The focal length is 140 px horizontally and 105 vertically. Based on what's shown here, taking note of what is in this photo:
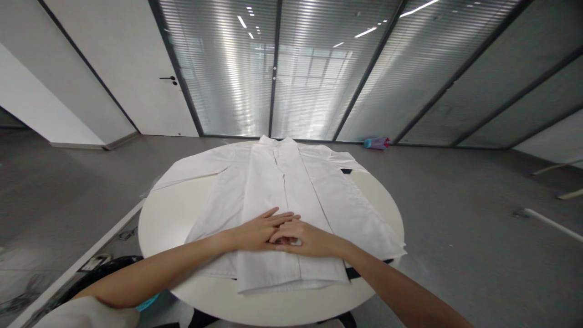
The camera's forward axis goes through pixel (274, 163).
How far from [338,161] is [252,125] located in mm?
5178

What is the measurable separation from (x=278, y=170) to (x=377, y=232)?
0.370 metres

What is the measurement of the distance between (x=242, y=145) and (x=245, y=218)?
0.464 meters

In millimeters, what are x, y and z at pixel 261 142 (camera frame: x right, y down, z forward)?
(-64, -140, 719)

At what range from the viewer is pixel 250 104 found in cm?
500.6

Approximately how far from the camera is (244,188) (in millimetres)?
474

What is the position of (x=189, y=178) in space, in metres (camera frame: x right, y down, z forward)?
(-0.305, 0.070, 0.514)

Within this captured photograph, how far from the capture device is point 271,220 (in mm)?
344

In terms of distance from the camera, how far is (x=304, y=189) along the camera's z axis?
1.552 feet

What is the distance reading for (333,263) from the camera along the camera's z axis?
293 mm

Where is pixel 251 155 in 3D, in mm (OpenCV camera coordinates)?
(-103, -50, 644)

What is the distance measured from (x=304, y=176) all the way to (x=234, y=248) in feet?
1.161

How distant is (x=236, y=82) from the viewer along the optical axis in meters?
3.359

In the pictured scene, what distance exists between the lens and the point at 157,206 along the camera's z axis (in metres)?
0.414

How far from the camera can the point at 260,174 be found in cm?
53.3

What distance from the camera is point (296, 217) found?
372 mm
